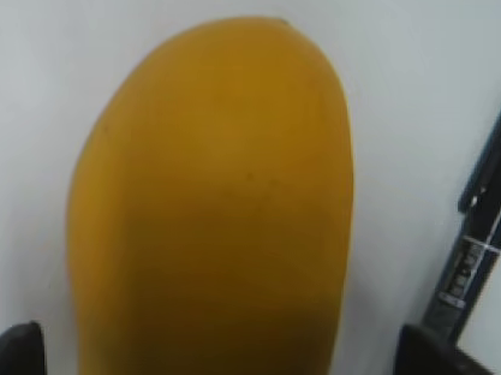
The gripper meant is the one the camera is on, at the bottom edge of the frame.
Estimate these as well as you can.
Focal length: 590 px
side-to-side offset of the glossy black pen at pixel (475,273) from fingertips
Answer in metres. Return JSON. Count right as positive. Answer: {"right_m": 0.07}
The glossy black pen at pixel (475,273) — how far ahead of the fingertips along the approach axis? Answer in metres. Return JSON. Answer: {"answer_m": 0.04}
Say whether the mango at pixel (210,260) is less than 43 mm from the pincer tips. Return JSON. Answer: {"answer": true}
